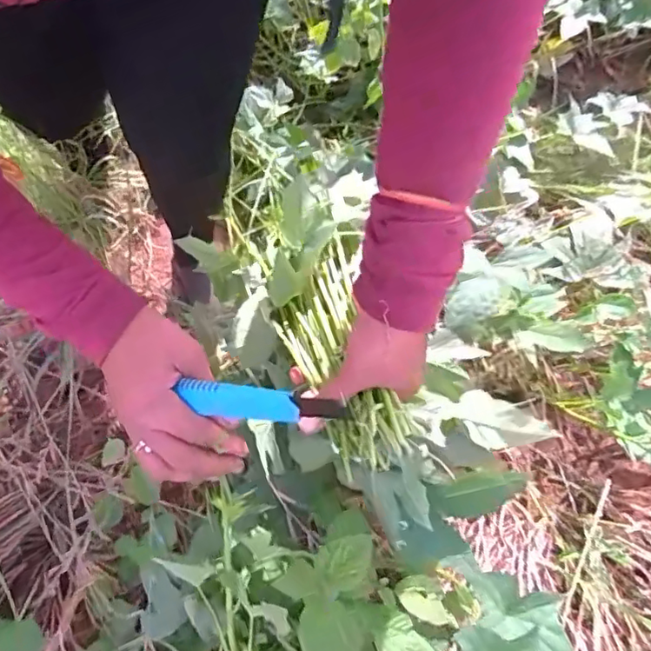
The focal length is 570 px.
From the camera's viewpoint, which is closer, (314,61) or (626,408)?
(626,408)

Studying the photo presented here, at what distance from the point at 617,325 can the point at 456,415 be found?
16.03 inches

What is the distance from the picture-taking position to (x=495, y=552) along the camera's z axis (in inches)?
30.04

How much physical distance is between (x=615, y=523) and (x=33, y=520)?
2.333ft

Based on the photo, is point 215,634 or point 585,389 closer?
point 215,634

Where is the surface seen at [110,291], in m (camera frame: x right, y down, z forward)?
(-0.165, -0.026, 0.409)

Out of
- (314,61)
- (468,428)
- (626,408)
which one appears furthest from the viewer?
(314,61)

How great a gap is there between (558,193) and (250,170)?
1.871ft

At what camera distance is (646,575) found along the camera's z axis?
73.4 cm

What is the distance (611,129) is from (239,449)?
1033 millimetres

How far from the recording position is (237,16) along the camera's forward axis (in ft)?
1.883

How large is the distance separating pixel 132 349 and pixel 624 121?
1.061 m

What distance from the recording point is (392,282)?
1.312ft

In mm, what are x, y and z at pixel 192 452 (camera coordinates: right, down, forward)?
(-102, 94, 414)

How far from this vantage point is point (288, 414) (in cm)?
36.5

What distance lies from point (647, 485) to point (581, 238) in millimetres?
348

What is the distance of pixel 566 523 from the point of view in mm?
777

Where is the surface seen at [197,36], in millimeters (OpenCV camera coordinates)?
(-143, -315, 597)

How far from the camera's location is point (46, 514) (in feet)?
2.094

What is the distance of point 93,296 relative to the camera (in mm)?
407

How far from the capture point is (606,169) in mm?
1195

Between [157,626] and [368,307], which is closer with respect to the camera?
[368,307]

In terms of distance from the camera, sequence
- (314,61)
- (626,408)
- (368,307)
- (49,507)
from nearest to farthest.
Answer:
(368,307), (49,507), (626,408), (314,61)
